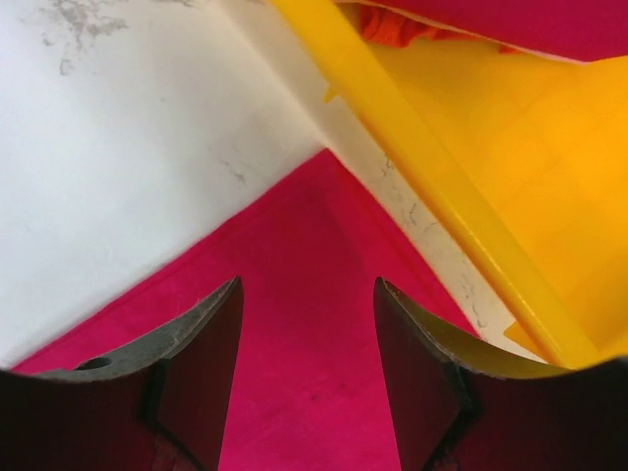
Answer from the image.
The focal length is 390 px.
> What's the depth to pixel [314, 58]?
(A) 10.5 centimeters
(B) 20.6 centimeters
A
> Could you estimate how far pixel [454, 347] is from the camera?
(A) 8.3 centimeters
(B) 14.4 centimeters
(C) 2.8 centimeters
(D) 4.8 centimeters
A
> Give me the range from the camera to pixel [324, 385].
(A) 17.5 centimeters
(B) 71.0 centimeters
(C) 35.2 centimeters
A
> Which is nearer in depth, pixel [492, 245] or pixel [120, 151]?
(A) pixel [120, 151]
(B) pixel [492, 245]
B
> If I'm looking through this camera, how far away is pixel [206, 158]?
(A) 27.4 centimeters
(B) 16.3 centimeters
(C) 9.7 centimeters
B
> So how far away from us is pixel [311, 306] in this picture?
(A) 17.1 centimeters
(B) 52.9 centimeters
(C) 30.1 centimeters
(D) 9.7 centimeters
A
